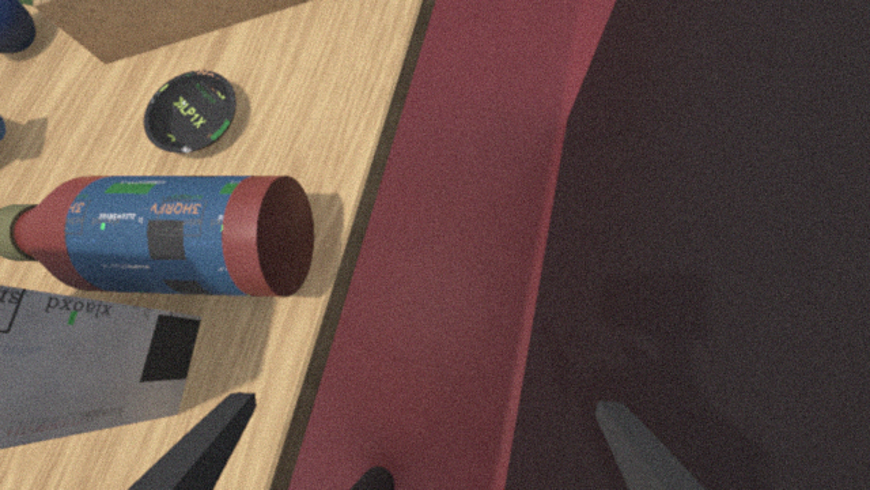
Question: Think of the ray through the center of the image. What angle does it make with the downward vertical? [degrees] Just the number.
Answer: 17

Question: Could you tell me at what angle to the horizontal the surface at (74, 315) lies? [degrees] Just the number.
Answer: 90

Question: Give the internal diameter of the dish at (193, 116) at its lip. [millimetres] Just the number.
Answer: 53

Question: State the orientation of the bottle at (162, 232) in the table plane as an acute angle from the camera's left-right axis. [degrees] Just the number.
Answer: 2

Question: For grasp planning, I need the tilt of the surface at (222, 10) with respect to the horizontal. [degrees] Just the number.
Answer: 90

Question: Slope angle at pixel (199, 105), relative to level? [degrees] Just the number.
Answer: 0

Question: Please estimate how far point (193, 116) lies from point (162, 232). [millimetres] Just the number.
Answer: 120

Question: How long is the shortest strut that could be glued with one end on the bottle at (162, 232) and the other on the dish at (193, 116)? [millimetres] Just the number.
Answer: 30

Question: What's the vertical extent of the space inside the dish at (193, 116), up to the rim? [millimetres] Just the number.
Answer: 9

